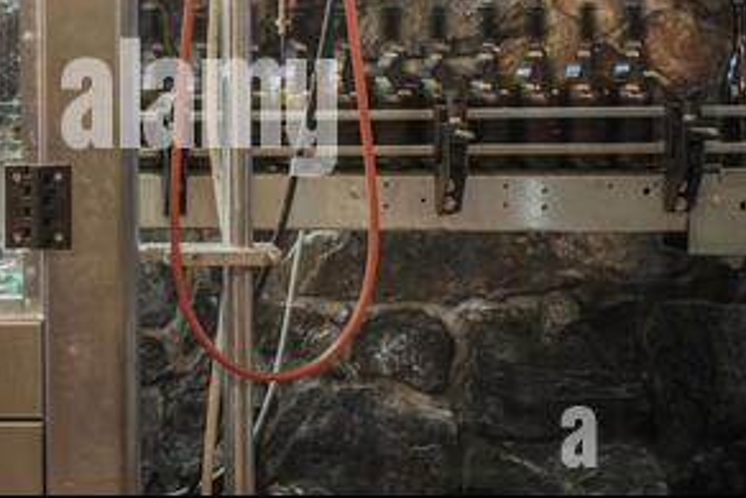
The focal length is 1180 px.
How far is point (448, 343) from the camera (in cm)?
254.4
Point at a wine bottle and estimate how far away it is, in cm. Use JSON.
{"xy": [583, 90], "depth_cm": 223.3}
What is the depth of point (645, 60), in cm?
254.5
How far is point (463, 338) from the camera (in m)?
2.540
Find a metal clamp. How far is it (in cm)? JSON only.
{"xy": [450, 157], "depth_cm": 195.4}
